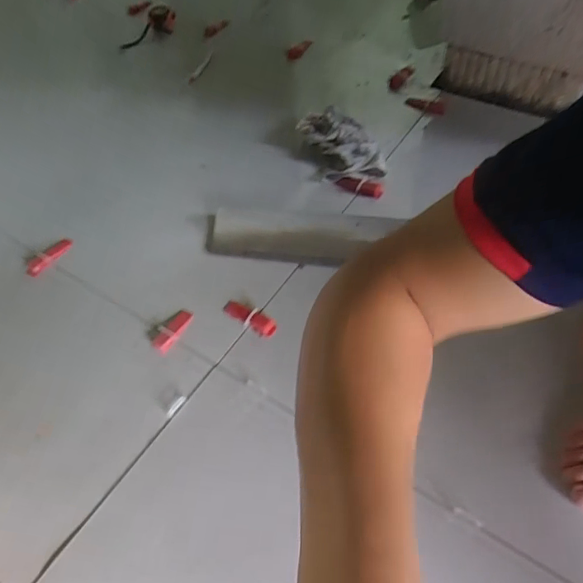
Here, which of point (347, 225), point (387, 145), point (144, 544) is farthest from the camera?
point (387, 145)

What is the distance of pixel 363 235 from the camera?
0.762m

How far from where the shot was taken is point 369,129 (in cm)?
91.0

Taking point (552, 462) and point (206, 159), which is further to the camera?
point (206, 159)

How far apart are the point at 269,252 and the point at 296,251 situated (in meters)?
0.042

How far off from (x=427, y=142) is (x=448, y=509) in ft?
2.172

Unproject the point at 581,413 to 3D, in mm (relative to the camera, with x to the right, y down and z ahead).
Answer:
(339, 142, 566)

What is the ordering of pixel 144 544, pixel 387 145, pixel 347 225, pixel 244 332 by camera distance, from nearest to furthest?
pixel 144 544 → pixel 244 332 → pixel 347 225 → pixel 387 145

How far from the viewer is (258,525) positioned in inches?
22.53

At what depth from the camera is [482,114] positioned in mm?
968

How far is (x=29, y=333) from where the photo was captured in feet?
2.326

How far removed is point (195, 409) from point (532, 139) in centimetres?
49.8

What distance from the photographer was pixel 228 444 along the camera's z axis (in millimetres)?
610

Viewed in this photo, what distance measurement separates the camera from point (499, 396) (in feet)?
1.892

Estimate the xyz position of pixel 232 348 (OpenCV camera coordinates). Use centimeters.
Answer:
(-8.3, 8.1, 68.0)

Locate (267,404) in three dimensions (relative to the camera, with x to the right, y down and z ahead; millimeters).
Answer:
(-32, 148, 635)

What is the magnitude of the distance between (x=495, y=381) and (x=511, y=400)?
0.096ft

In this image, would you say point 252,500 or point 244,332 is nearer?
point 252,500

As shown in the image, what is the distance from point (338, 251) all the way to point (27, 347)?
1.581 feet

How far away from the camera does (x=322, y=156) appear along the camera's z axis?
0.885m

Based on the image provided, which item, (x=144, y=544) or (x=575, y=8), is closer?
(x=144, y=544)

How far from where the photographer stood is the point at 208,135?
39.69 inches

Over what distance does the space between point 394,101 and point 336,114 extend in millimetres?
155
